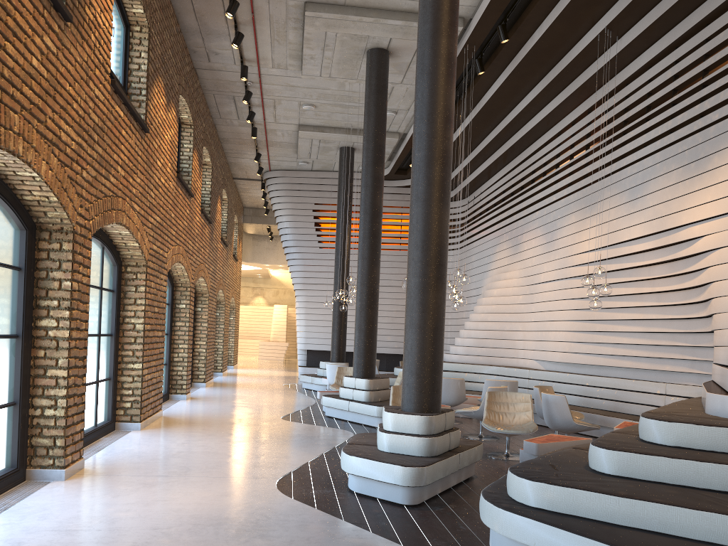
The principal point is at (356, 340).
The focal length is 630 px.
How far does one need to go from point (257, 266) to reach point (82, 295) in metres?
26.6

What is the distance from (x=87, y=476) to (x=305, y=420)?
4639mm

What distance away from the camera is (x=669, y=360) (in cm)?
883

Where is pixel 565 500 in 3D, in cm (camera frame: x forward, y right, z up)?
(371, 124, -94)

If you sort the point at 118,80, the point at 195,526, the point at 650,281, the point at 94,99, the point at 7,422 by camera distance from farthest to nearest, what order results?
the point at 650,281 > the point at 118,80 > the point at 94,99 > the point at 7,422 > the point at 195,526

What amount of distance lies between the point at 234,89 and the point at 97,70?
6889 mm

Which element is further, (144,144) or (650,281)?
(650,281)

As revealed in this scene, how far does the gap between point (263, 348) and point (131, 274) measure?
22969 mm

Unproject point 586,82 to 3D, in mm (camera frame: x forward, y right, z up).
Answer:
(9601, 3514, 3952)

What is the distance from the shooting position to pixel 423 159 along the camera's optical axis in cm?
570

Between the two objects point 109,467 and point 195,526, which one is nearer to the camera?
point 195,526

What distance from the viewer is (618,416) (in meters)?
9.14

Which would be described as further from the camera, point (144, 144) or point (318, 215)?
point (318, 215)

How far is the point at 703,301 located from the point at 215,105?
10.2 metres

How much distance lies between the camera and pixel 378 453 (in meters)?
5.56

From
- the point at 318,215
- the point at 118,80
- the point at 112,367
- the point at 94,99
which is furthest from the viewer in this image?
the point at 318,215

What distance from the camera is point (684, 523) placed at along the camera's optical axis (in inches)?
132

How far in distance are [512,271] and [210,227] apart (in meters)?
6.96

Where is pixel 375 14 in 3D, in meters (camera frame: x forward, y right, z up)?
(9.10, 0.28, 4.74)

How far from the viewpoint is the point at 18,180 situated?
15.7 feet

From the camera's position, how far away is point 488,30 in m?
9.22

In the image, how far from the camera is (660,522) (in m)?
3.42

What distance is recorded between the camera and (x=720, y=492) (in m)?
3.72
